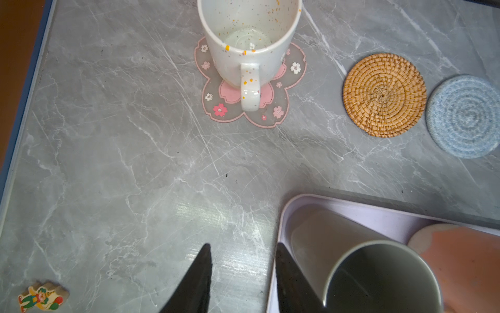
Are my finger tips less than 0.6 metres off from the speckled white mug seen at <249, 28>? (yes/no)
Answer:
Yes
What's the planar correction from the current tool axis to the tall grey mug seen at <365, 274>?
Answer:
0.125 metres to the right and 0.094 metres down
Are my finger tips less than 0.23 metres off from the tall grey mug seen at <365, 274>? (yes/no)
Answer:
Yes
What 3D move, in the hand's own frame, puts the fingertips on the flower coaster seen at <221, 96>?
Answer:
0.028 metres to the left, 0.046 metres up and 0.188 metres forward
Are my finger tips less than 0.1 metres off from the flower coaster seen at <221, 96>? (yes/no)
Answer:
No
